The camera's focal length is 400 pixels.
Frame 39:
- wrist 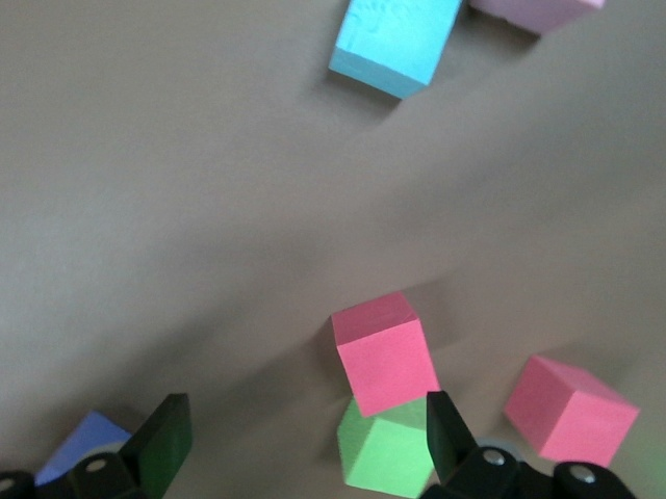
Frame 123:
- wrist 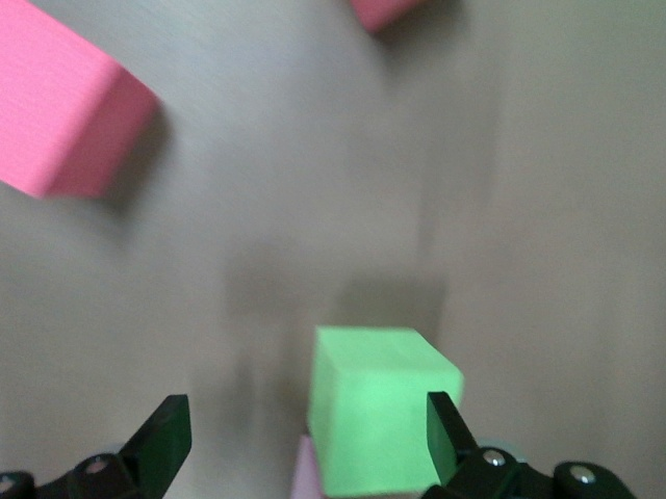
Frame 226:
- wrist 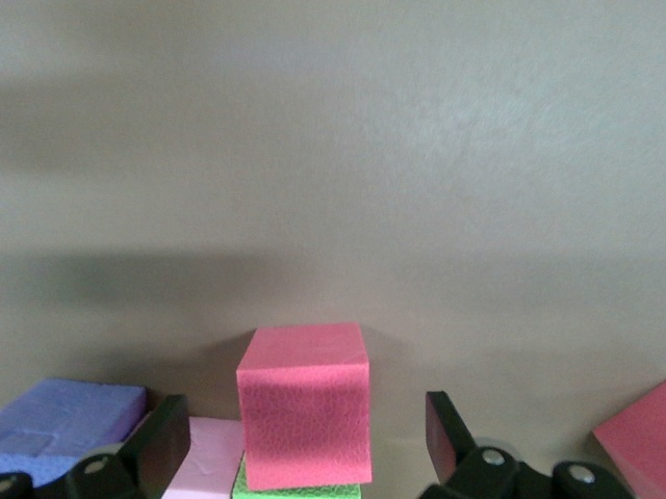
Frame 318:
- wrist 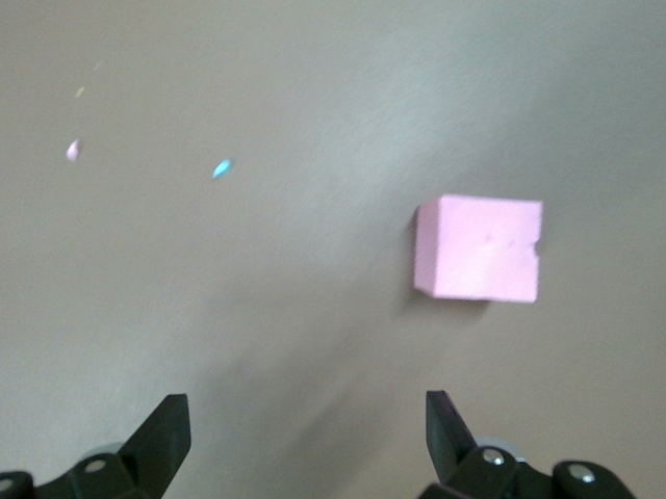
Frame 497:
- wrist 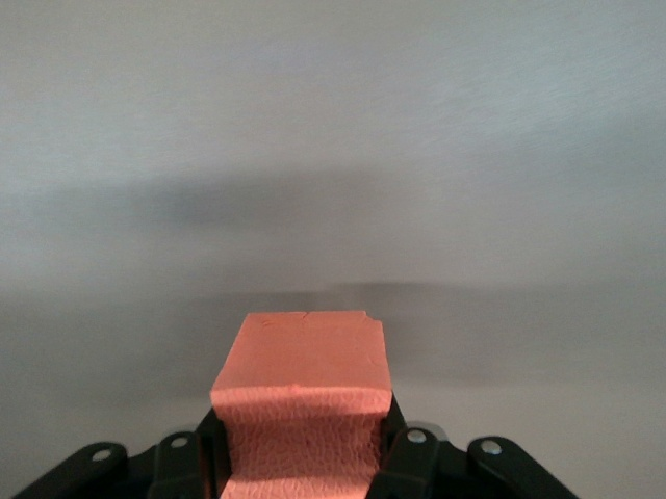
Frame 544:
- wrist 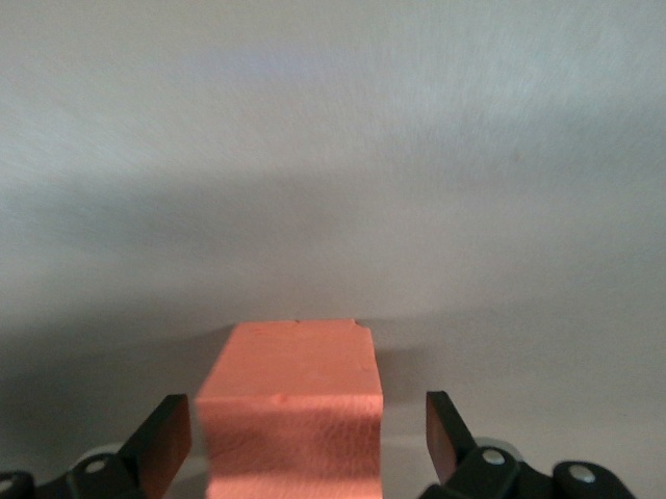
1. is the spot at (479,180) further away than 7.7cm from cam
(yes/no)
Yes.
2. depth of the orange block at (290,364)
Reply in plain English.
14.6cm.
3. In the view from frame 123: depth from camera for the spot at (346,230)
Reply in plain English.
That's 22.5cm.
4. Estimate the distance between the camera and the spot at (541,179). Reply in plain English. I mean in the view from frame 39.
About 31.5cm from the camera.
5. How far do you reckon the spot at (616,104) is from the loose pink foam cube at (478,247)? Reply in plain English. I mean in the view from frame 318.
Best guess: 16.9cm.
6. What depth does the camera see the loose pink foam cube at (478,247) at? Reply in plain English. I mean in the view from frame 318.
It's about 24.1cm away.
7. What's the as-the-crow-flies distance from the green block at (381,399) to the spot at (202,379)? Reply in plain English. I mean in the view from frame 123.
They're about 10.9cm apart.
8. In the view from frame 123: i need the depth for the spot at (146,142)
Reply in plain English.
That's 20.2cm.
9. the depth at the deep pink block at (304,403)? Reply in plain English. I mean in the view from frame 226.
About 17.5cm from the camera.
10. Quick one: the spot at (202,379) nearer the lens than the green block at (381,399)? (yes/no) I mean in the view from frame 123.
No.
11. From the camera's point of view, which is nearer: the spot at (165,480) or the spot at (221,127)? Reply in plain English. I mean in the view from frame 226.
The spot at (165,480) is nearer the lens.
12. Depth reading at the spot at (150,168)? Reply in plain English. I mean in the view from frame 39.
28.9cm, roughly.
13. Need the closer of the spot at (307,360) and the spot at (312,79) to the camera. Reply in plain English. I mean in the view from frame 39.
It's the spot at (312,79).
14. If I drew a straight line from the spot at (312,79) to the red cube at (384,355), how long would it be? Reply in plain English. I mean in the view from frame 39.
Best guess: 19.9cm.
